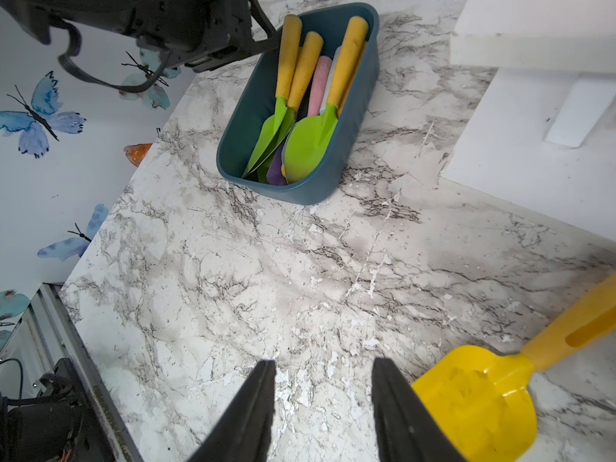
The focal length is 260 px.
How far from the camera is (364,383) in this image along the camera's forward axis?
238mm

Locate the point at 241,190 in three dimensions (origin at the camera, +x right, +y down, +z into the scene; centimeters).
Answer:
(-9.7, -5.7, 38.9)

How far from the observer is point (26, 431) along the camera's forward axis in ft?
1.043

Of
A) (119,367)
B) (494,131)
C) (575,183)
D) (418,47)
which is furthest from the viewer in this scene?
(119,367)

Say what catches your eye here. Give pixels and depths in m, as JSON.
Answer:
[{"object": "yellow shovel", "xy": [473, 400], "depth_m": 0.197}]

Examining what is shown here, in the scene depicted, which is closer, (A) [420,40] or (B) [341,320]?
(B) [341,320]

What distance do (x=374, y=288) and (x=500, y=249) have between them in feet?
0.382

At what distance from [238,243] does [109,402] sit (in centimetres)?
27.6

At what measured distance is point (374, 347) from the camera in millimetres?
244

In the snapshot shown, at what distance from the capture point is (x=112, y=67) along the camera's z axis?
51.5 centimetres

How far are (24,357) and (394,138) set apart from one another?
2.349 feet

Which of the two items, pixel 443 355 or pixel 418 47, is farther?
pixel 418 47

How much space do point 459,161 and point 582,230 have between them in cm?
10.6

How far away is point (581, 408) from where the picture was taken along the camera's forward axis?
0.579 ft

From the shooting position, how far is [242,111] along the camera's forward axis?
349 millimetres

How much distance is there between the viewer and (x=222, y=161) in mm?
331

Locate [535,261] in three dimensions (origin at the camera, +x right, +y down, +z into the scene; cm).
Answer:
(19.2, 2.4, 21.2)

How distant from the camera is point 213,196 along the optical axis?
0.412 metres
